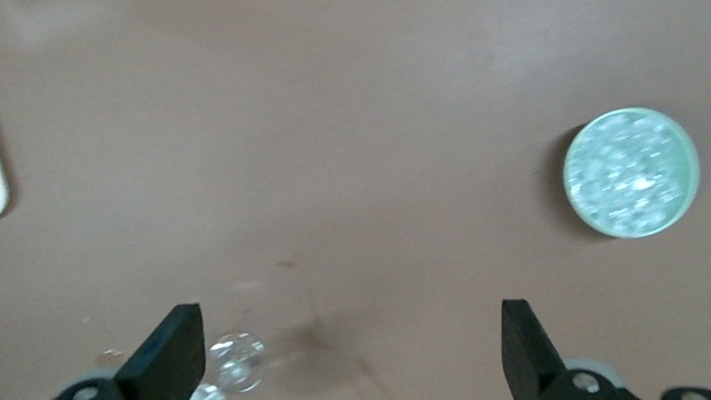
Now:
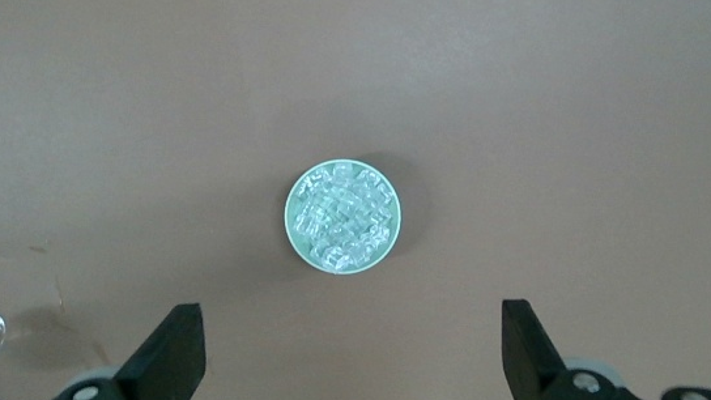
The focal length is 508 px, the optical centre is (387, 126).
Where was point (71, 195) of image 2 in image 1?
[314, 200]
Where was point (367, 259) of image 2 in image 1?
[664, 216]
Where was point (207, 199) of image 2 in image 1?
[460, 182]
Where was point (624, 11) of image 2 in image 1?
out of view
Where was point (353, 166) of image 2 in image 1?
[631, 116]
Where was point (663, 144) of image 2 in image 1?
out of view
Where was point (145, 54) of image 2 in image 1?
[373, 37]
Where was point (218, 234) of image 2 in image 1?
[478, 219]
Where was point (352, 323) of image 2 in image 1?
[639, 297]
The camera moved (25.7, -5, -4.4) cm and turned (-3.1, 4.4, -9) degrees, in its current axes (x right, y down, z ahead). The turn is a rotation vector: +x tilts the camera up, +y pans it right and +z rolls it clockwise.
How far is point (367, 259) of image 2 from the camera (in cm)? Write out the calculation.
Match in image 1: (664, 216)
Lens distortion: small
Without the rotation = (664, 216) rotated by (3.1, -4.4, 9) degrees = (599, 222)
Parallax in x = 599 - 367 = 232 px
Pixels from centre = 599 - 387 = 212 px
Depth = (focal length * move right - pixels from centre * move ahead) / parallax = (508 * 25.7 - 212 * (-4.4)) / 232 = (13055.6 - (-932.8)) / 232 = 13988.4 / 232 = 60.3 cm
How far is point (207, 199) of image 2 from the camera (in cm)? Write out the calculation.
Match in image 1: (460, 182)
Lens distortion: small
Without the rotation = (460, 182) rotated by (3.1, -4.4, 9) degrees = (413, 162)
Parallax in x = 413 - 207 = 206 px
Pixels from centre = 413 - 387 = 26 px
Depth = (focal length * move right - pixels from centre * move ahead) / parallax = (508 * 25.7 - 26 * (-4.4)) / 206 = (13055.6 - (-114.4)) / 206 = 13170 / 206 = 63.9 cm
